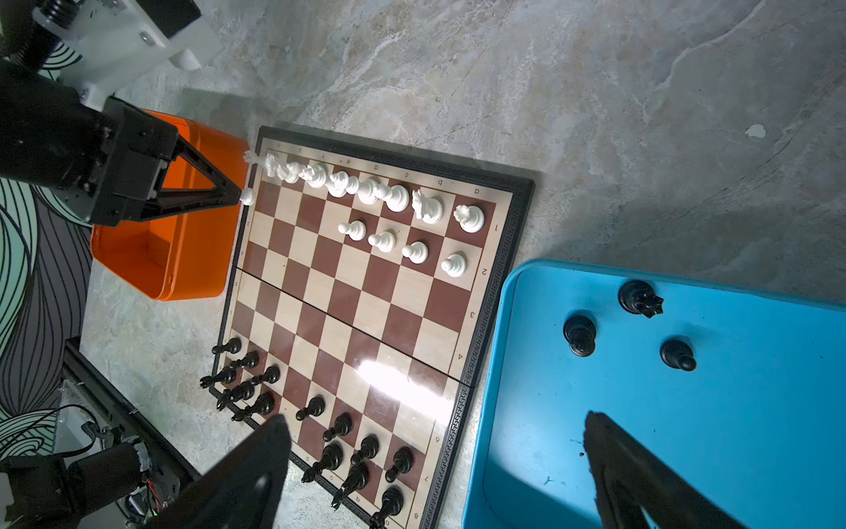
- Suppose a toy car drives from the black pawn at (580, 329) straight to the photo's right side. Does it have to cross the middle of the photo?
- no
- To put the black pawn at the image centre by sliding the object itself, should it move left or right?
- left
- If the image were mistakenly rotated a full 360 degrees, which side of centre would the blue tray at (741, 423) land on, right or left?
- right
